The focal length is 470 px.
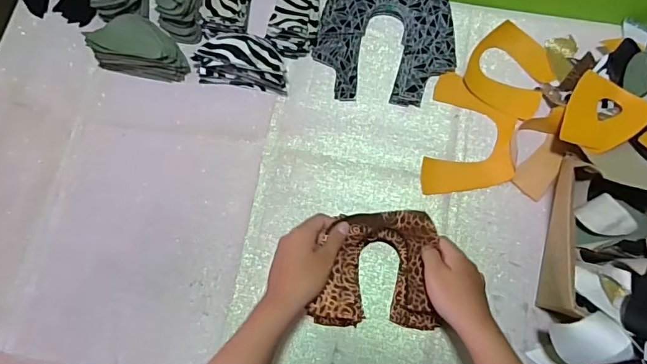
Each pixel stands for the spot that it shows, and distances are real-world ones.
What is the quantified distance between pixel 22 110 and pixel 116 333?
0.355 metres

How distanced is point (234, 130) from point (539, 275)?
1.479 feet

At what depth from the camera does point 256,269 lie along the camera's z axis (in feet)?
2.032

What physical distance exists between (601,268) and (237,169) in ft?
1.518

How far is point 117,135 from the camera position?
26.83 inches

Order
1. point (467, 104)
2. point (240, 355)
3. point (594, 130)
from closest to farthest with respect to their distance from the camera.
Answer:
point (240, 355) < point (594, 130) < point (467, 104)

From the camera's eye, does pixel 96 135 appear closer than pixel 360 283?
No

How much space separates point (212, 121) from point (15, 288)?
1.099ft

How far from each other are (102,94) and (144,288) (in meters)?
0.292

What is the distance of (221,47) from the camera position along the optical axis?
62.5cm

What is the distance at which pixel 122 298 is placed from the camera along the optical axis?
619 mm

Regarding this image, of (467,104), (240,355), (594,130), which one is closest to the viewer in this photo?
(240,355)

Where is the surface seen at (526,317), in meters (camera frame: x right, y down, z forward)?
(0.253, 0.169, 0.577)

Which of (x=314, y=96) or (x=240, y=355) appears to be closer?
(x=240, y=355)

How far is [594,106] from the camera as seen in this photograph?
587 millimetres

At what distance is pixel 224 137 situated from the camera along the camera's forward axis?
2.189 ft

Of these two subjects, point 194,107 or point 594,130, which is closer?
point 594,130

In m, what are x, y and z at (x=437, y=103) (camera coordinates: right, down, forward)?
(0.163, -0.113, 0.660)

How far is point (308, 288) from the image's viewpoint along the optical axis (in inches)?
19.20

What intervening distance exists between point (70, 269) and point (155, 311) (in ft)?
0.434

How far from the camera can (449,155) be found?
0.635m

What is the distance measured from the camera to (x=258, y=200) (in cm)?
64.0

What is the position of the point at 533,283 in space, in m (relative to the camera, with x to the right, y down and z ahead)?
(0.268, 0.129, 0.588)
